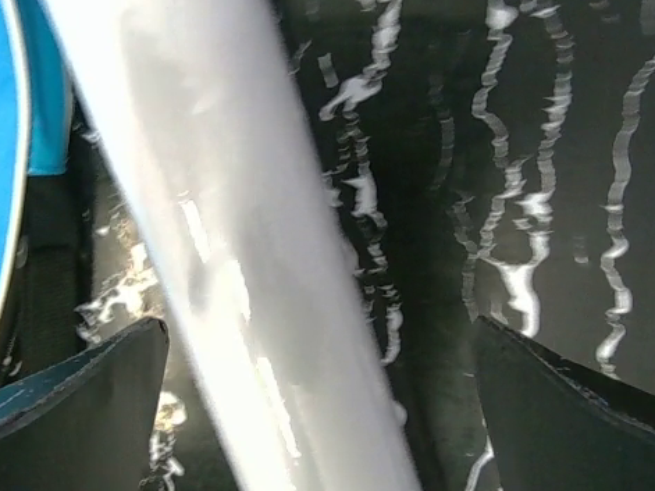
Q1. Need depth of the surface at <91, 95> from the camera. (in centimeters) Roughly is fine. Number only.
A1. 16

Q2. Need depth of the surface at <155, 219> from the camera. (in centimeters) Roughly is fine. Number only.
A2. 17

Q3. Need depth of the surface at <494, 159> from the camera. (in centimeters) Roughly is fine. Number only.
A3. 21

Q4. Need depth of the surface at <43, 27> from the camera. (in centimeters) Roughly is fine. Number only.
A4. 19

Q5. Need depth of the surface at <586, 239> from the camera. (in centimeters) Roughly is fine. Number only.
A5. 21

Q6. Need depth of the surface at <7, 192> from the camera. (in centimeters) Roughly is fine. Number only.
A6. 20

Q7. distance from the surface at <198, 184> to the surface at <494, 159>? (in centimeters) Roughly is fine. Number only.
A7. 11

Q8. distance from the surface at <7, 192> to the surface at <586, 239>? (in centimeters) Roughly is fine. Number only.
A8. 22

